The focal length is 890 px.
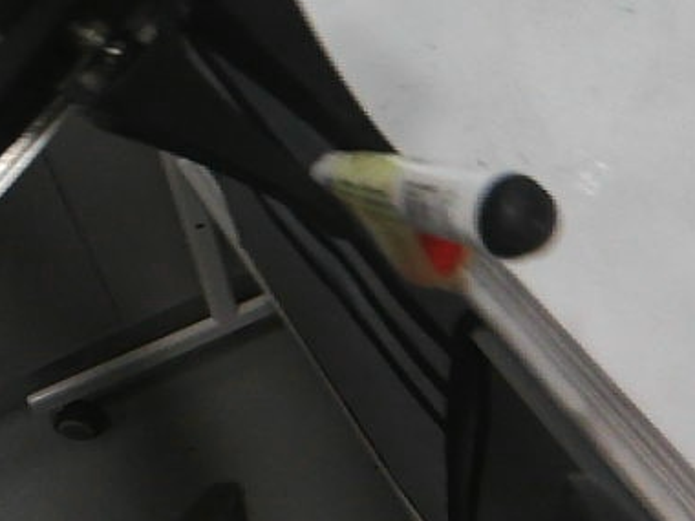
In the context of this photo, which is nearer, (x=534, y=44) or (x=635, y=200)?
(x=635, y=200)

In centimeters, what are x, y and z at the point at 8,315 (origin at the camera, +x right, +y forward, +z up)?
(-48.2, 132.0, -8.0)

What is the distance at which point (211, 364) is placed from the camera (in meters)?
1.39

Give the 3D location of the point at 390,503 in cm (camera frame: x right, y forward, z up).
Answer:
(5.6, 115.4, -31.7)

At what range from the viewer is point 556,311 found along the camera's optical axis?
0.30 m

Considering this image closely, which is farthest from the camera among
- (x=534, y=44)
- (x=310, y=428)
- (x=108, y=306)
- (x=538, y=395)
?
(x=108, y=306)

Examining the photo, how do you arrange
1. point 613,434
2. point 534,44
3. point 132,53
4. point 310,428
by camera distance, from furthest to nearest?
point 310,428 → point 534,44 → point 613,434 → point 132,53

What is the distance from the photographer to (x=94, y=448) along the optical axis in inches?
55.26

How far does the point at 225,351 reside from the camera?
1.38 m

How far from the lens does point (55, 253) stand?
4.276 ft

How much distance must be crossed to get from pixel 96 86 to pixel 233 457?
1.15 m

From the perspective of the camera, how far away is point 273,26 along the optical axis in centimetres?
22.5

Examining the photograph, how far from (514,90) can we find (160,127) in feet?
0.51

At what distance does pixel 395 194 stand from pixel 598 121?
0.454 ft

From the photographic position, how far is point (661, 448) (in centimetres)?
26.6

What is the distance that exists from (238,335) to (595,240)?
111.4 cm

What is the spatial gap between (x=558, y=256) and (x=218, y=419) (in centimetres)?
109.9

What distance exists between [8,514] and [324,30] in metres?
1.18

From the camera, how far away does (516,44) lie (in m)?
0.33

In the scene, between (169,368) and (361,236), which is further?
(169,368)

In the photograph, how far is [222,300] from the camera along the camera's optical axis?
1343 millimetres

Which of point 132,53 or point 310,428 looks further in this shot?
point 310,428

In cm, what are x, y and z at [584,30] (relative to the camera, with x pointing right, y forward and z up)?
(8.3, 31.4, 8.1)
